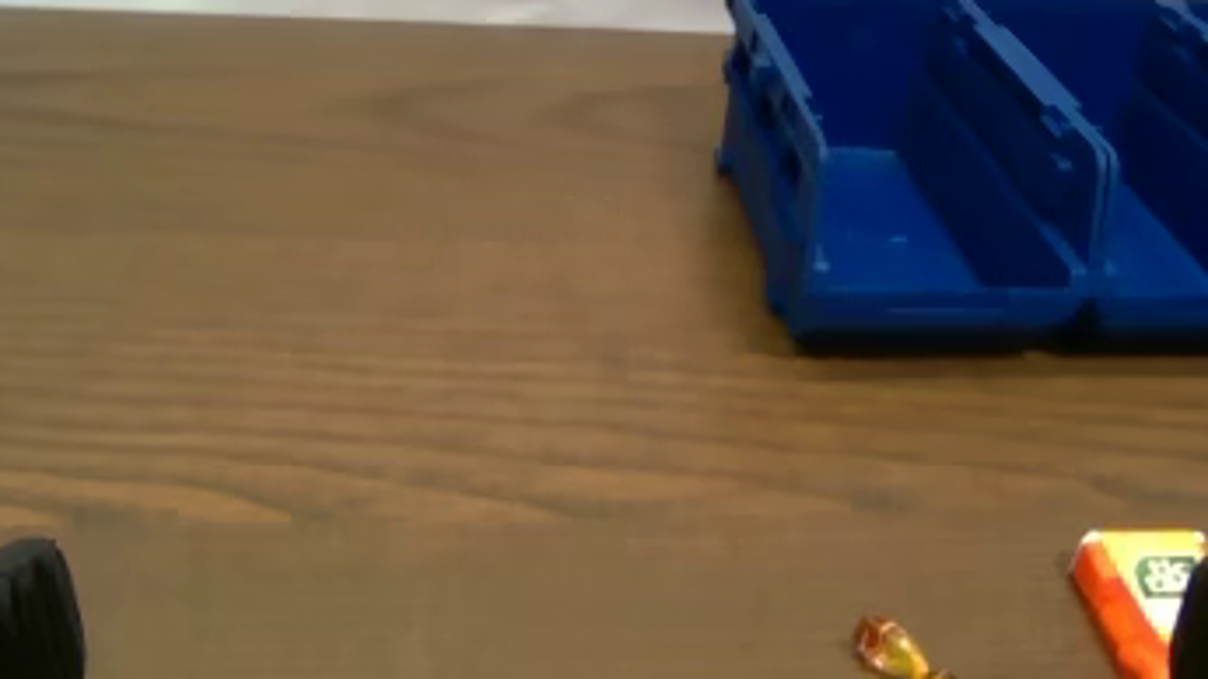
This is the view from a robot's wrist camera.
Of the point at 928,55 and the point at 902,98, the point at 902,98 is lower.
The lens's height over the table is 24.8 cm.
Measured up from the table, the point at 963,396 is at 0.0 cm.
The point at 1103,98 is 3.8 cm above the table.
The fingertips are 16.6 cm off the table.
